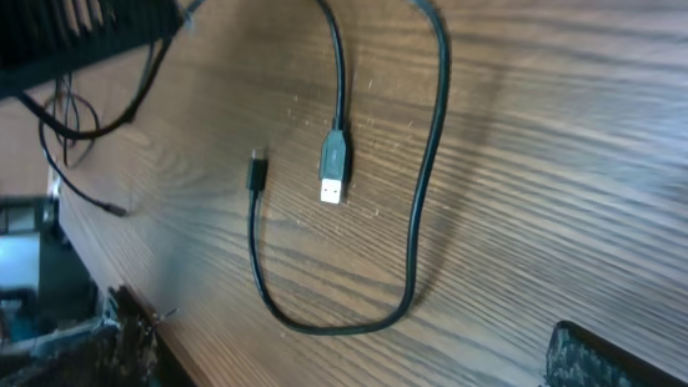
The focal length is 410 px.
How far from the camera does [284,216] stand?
282 millimetres

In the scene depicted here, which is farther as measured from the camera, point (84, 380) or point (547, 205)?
point (547, 205)

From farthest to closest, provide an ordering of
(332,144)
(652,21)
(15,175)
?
(15,175) > (332,144) > (652,21)

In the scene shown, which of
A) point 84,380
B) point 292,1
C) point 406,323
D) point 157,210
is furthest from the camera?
point 157,210

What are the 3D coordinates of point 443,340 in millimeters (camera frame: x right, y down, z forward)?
(48, 71, 194)

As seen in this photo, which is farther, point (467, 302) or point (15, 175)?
point (15, 175)

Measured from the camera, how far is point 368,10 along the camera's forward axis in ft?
0.728

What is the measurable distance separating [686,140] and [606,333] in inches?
2.86

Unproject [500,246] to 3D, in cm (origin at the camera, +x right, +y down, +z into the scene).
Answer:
(6.7, 2.3, 17.3)

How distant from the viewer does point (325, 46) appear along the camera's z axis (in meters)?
0.248

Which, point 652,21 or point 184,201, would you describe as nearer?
point 652,21

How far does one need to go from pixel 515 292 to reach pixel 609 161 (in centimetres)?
6.4

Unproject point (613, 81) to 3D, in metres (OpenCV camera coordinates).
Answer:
(0.096, -0.040, 0.141)

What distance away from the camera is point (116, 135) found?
53.9 centimetres

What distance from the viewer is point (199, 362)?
385mm

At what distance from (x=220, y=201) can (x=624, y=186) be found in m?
0.289

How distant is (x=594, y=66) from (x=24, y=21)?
0.676 feet

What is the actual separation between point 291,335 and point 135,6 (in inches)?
8.45

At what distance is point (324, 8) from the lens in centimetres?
24.5

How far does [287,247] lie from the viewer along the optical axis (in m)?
0.281

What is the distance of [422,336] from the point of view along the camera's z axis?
0.203m

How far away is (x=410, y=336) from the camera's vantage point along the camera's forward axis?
0.683 feet

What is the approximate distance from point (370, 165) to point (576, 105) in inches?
4.17
